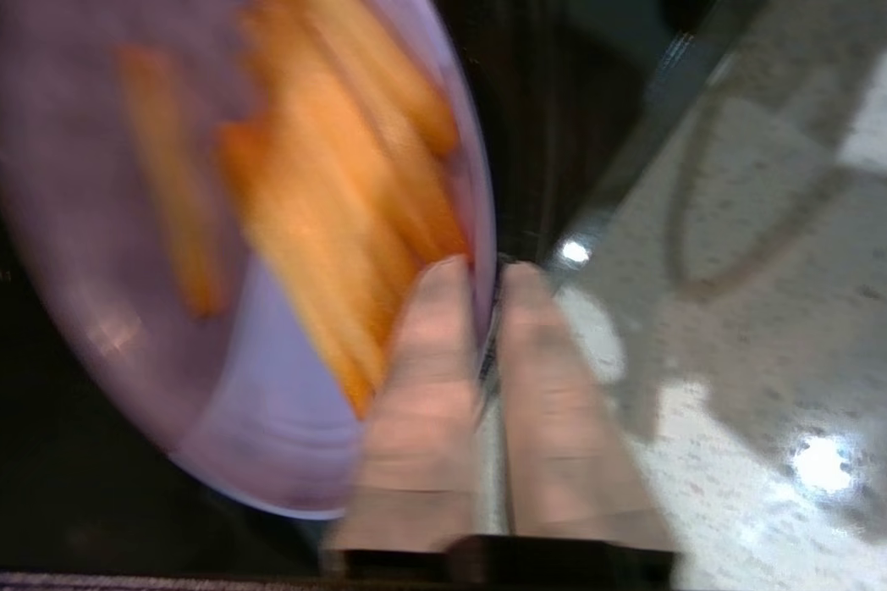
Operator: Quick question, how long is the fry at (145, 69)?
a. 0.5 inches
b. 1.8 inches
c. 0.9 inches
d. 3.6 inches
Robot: d. 3.6 inches
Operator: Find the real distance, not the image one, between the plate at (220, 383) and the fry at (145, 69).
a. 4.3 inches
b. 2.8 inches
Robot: a. 4.3 inches
